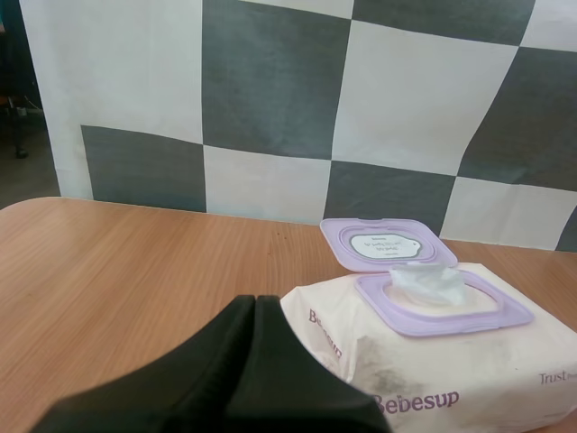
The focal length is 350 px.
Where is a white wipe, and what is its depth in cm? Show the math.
Position in the image: (423, 282)
Opposite edges: (427, 303), (428, 264)
Span in the image = √((428 − 427)² + (303 − 264)²) = 39 px
Physical span ≈ 2.5 cm
Distance from the camera = focal length × physical span ÷ span in the image = 350 × 2.5 ÷ 39 = 22.4 cm
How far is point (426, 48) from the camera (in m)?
0.340
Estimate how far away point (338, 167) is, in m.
0.426
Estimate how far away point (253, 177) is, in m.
0.435
